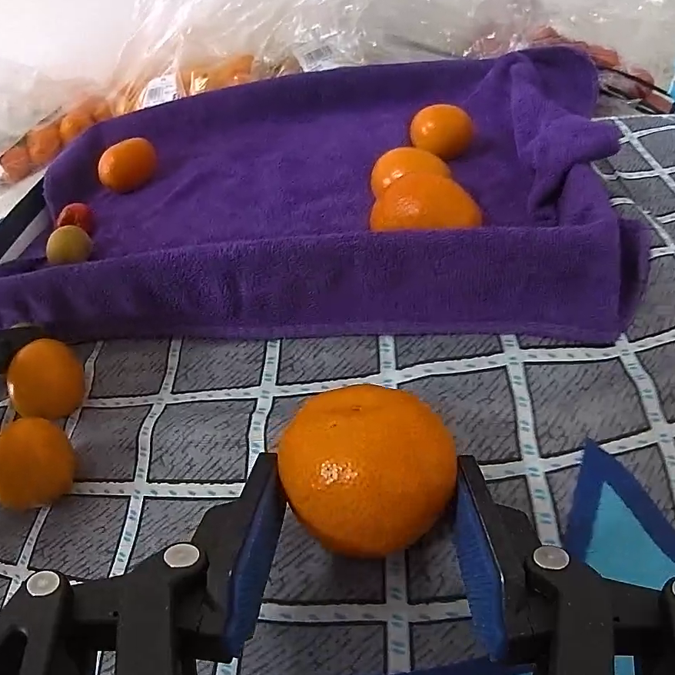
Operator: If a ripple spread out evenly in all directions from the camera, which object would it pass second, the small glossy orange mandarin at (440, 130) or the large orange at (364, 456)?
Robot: the small glossy orange mandarin
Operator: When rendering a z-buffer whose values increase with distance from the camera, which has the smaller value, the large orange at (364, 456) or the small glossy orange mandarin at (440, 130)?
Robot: the large orange
